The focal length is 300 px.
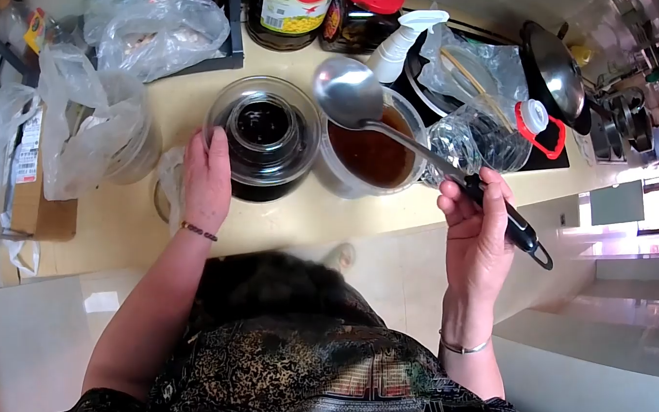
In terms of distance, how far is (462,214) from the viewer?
11.36 inches

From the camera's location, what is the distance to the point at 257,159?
35.7 cm

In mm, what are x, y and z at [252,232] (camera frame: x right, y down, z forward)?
(-131, 46, 502)

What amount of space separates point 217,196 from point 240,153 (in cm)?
6.8

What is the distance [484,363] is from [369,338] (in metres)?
0.155

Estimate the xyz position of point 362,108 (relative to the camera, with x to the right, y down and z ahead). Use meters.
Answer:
(0.040, -0.113, 0.337)

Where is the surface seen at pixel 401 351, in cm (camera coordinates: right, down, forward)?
(6.7, 12.6, 23.7)

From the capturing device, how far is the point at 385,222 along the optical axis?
1.853 feet

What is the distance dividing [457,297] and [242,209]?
365mm

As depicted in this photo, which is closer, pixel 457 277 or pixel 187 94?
pixel 457 277

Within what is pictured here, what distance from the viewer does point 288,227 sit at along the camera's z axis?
53.7 centimetres

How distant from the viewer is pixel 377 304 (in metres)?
1.491

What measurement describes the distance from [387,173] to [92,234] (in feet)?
1.756

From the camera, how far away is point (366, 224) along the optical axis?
55.7 centimetres

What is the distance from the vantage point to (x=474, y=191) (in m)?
0.261

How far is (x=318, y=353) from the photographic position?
0.734ft

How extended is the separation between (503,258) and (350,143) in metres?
0.323

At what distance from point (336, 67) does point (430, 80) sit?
29.9cm

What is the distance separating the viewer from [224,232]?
0.486 meters
